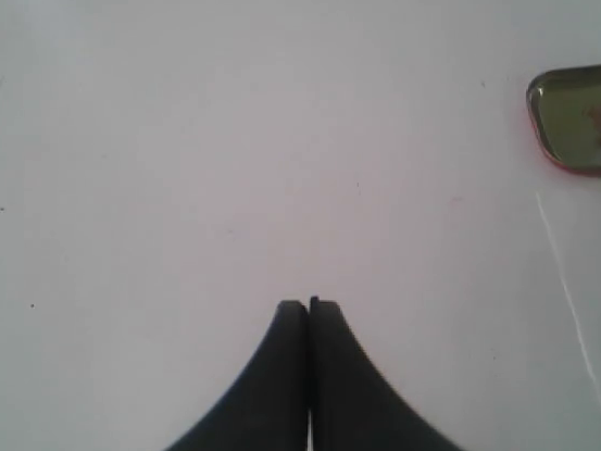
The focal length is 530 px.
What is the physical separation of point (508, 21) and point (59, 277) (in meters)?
0.36

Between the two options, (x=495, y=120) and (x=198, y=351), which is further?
(x=495, y=120)

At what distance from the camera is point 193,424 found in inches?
11.39

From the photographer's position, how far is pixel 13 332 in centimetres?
31.8

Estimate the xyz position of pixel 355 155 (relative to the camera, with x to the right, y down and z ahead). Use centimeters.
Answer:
(3.7, -4.7, 35.8)

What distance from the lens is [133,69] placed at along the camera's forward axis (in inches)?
16.06

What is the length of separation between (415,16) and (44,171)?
0.30m

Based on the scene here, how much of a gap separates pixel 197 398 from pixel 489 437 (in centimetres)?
15.2

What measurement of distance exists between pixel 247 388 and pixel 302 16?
1.276 feet

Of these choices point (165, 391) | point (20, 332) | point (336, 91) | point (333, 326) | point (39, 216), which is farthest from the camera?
point (336, 91)

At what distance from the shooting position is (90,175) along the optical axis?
14.37 inches

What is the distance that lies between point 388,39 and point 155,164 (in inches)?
7.78

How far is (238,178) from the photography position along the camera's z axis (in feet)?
1.17

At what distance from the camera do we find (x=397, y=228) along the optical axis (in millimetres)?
332

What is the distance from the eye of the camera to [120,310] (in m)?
0.32

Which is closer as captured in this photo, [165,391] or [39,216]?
[165,391]

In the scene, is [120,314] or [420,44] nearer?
[120,314]

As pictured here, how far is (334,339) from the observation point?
9.7 centimetres

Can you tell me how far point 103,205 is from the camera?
0.35 m

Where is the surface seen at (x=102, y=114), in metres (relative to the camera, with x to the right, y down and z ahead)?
(-0.144, -0.081, 0.389)

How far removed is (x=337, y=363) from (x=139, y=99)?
0.35 m

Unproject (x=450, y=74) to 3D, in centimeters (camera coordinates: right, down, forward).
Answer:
(10.9, -10.9, 38.4)

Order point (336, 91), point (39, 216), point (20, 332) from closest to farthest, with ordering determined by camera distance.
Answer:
point (20, 332)
point (39, 216)
point (336, 91)
